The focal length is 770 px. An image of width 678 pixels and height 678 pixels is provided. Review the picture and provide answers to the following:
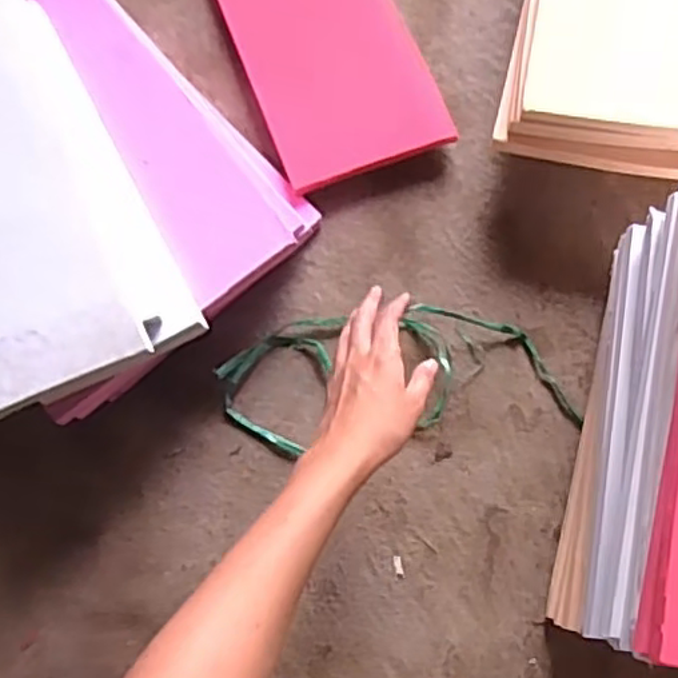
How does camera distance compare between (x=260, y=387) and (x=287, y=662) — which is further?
(x=260, y=387)

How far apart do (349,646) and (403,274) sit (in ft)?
1.025

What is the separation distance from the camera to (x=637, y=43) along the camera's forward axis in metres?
0.637

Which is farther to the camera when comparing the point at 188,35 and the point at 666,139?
the point at 188,35

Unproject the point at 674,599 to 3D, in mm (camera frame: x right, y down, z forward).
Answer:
(166, 129, 352)

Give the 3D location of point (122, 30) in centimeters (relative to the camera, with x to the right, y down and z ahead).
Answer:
(-16.1, -23.3, 67.5)

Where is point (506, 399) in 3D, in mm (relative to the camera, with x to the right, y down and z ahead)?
(141, 52, 636)

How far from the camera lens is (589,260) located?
651 mm

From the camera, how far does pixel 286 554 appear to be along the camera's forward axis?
1.306ft

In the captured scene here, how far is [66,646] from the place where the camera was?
0.618 m

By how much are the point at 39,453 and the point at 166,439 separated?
0.312ft

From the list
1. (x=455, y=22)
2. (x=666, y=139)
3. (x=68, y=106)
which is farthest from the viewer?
(x=455, y=22)

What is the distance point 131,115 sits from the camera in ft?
2.143

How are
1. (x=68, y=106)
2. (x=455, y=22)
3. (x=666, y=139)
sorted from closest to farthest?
(x=666, y=139)
(x=68, y=106)
(x=455, y=22)

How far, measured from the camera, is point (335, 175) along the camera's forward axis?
2.294 ft

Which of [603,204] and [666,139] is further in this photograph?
[603,204]

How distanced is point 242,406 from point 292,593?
27.4 centimetres

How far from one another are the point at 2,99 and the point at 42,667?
0.426 meters

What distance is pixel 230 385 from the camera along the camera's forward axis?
0.654m

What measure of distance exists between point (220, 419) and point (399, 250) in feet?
0.680

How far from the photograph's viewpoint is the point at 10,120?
2.076 feet

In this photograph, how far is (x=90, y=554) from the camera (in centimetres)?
63.7

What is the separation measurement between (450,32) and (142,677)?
60.0cm
